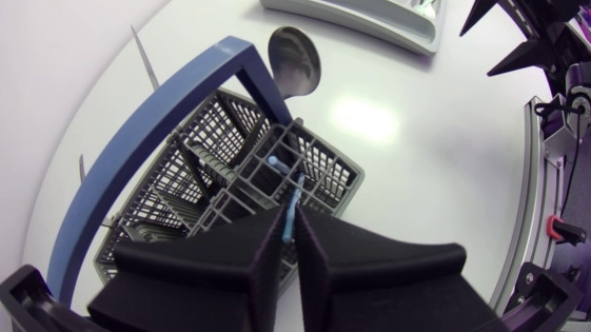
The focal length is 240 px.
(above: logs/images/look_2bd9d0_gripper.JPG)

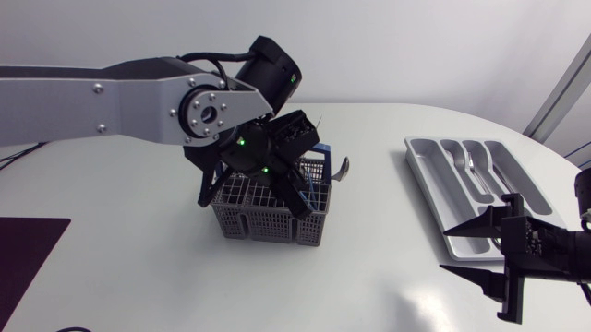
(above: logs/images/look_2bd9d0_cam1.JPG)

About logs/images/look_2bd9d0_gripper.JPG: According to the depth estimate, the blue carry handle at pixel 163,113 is 7.4 centimetres from the camera.
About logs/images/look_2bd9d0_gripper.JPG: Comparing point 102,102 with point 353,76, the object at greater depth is point 102,102.
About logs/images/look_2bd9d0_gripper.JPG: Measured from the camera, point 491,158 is 25.7 centimetres away.
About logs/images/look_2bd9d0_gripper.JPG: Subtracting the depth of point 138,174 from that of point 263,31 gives 6.3 centimetres.
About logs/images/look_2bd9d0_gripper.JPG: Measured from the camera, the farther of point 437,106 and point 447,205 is point 437,106.
